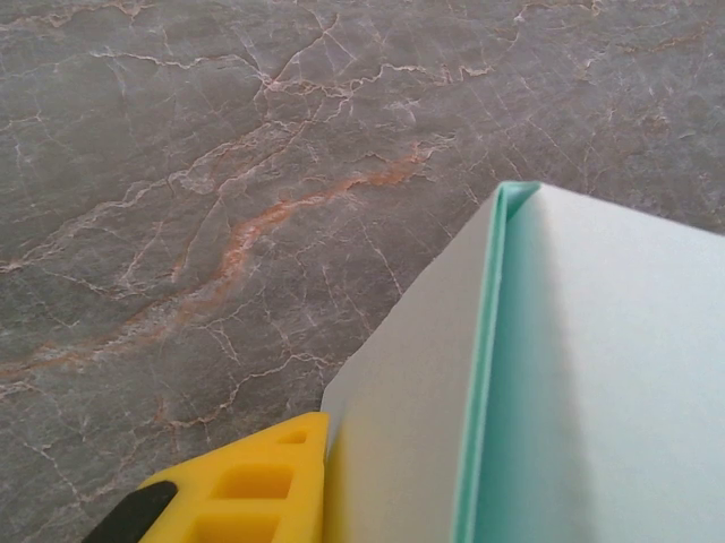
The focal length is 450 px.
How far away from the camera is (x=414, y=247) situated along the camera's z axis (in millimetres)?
155

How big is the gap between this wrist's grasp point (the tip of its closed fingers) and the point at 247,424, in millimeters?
46

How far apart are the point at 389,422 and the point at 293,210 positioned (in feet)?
0.28

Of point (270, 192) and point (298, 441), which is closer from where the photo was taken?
point (298, 441)

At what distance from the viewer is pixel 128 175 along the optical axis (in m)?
0.14

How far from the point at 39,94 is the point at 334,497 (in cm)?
14.7

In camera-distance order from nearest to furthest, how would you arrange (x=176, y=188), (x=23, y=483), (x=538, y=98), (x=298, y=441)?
(x=298, y=441) → (x=23, y=483) → (x=176, y=188) → (x=538, y=98)

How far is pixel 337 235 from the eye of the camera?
149 mm

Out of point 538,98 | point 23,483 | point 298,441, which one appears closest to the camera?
point 298,441

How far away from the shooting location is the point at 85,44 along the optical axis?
147 mm

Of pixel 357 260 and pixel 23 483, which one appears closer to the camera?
pixel 23 483

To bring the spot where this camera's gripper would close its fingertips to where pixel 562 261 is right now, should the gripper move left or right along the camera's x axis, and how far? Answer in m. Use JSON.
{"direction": "right", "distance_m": 0.031}

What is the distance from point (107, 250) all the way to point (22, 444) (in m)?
0.05

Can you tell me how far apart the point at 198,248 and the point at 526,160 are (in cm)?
13.0

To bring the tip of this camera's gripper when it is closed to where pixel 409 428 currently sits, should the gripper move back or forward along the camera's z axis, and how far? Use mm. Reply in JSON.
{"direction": "back", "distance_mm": 21}

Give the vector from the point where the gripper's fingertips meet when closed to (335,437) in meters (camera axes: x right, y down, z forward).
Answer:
(-0.006, 0.003, 0.008)

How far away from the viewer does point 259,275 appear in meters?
0.14

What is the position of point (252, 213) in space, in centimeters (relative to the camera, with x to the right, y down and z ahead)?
(-3.4, -1.9, 14.4)

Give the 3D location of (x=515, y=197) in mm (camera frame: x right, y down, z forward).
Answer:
(27, -13, 75)

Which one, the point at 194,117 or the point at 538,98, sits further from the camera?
the point at 538,98

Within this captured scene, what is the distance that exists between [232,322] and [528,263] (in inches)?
3.57

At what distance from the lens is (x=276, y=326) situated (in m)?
0.14

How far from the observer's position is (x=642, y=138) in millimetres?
200

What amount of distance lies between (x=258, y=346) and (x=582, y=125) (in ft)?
0.54

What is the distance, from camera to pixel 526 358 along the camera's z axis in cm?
6.3

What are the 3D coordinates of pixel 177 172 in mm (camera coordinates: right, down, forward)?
(-57, -32, 142)

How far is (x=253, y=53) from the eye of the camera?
162mm
